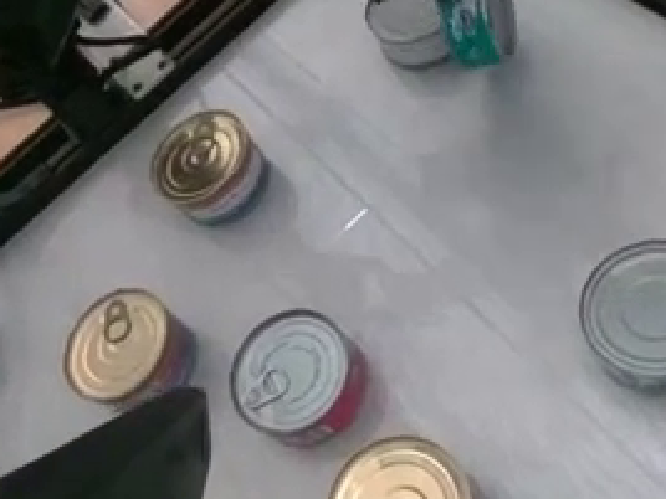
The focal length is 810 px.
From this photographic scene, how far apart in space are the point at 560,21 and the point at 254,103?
10.50 inches

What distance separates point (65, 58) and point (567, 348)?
460 millimetres

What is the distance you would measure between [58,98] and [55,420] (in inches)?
10.56

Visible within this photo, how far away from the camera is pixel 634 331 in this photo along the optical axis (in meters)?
0.443

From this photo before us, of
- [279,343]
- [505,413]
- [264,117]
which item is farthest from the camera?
[264,117]

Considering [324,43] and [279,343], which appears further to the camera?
[324,43]

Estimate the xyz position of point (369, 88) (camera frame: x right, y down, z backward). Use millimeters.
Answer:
(31, -132, -667)

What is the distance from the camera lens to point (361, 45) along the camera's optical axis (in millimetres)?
696

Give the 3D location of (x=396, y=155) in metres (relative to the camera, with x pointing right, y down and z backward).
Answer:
(0.050, -0.072, -0.621)

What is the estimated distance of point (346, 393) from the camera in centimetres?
50.6

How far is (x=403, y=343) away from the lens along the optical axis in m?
0.539

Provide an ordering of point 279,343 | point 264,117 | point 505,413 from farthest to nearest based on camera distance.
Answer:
point 264,117 → point 279,343 → point 505,413

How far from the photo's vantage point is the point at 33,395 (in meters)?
0.655

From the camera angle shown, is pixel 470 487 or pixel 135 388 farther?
pixel 135 388

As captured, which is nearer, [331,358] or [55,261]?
[331,358]

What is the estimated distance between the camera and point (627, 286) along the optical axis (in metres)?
0.457

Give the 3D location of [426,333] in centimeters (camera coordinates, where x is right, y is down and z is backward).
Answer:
(6.3, 5.7, -53.5)

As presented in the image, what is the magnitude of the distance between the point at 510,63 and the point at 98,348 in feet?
1.231

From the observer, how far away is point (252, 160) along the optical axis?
2.075ft

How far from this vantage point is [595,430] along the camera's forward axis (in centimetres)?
45.7

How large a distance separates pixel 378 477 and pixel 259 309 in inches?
7.48

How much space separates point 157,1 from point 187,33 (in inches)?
2.83

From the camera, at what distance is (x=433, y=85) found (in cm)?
64.0
